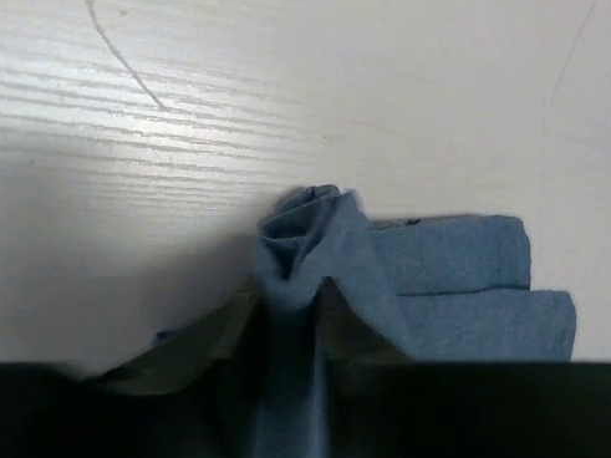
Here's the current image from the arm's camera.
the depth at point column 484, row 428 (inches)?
Roughly 1.3 in from the viewpoint.

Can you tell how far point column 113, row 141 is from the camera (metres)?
Around 0.159 m.

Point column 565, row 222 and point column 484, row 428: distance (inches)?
Roughly 10.5 in.

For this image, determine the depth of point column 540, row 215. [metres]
Maybe 0.255 m.

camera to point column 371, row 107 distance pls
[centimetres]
Its depth is about 20.2 cm.

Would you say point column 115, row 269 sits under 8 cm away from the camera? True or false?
False.

